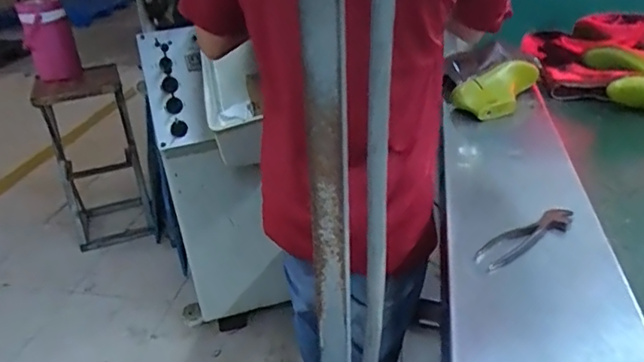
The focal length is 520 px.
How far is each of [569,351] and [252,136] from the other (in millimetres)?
823

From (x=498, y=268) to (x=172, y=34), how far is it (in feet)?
3.184

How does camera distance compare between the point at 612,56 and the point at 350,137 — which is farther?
the point at 612,56

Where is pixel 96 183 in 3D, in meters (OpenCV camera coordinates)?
(-0.948, 0.010, 2.185)

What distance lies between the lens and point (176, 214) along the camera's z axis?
4.911ft

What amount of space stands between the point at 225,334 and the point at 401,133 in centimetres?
116.5

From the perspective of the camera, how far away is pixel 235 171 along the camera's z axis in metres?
1.325

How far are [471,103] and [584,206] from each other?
0.383 m

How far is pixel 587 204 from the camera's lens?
85.1cm

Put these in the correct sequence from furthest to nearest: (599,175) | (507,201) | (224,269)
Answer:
(224,269), (599,175), (507,201)

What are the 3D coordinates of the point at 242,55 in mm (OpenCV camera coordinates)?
(-179, -283, 1171)

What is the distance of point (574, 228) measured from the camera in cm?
79.0

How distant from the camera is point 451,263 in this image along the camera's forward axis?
0.737m

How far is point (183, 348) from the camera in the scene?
1.653 meters

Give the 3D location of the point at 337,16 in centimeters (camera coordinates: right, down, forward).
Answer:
(1.1, -11.4, 36.2)

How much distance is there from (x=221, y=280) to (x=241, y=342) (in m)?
0.219

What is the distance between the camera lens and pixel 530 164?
3.299 feet

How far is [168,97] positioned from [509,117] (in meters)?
0.817

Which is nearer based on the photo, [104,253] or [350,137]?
[350,137]

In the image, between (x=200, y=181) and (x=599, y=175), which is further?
(x=200, y=181)

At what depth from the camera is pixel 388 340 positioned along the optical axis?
3.257 feet

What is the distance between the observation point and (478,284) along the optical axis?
69.8 centimetres

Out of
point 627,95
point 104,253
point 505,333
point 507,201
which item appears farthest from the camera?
point 104,253
